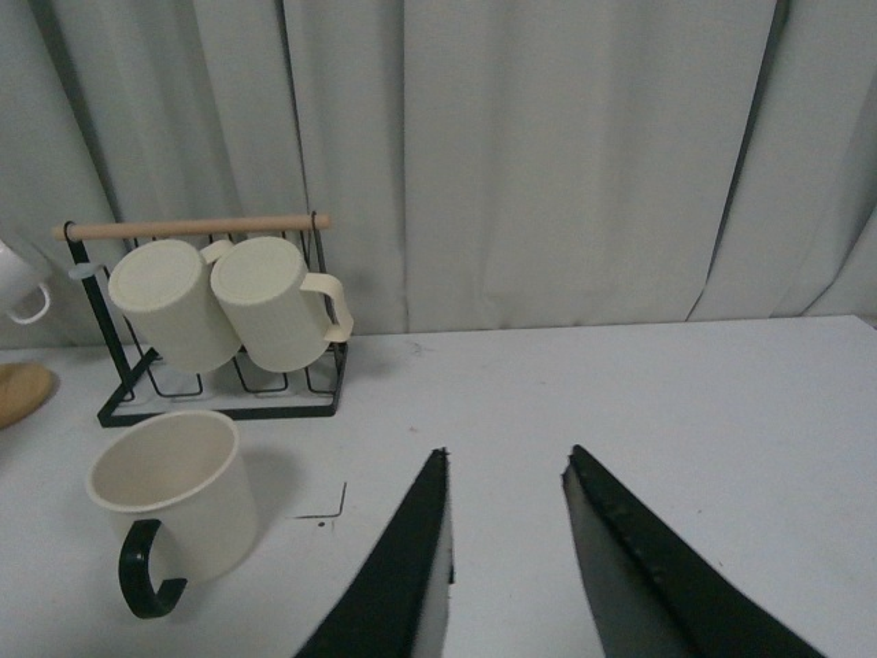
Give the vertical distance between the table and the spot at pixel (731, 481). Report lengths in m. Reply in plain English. It's 0.000 m up.
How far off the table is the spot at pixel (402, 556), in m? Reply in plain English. It's 0.275 m up.
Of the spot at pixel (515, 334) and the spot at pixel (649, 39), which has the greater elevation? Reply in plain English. It's the spot at pixel (649, 39).
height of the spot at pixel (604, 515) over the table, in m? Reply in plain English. Its height is 0.271 m.
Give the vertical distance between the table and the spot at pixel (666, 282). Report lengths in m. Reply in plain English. Its height is 0.062 m.
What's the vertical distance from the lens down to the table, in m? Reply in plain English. The camera is at 0.335 m.
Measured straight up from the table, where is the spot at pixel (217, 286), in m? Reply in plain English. It's 0.152 m up.
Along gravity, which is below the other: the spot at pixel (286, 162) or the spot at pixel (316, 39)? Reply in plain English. The spot at pixel (286, 162) is lower.
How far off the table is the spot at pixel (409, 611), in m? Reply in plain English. Its height is 0.277 m.
